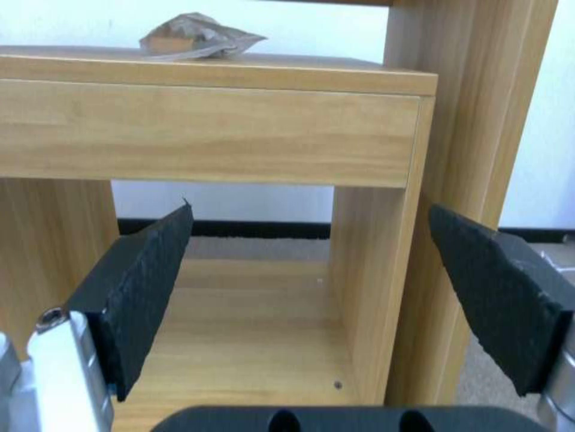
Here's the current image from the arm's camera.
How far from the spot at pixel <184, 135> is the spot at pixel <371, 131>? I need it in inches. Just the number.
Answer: 7
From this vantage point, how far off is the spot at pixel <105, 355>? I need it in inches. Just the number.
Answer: 3
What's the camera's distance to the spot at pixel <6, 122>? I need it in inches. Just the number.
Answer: 10
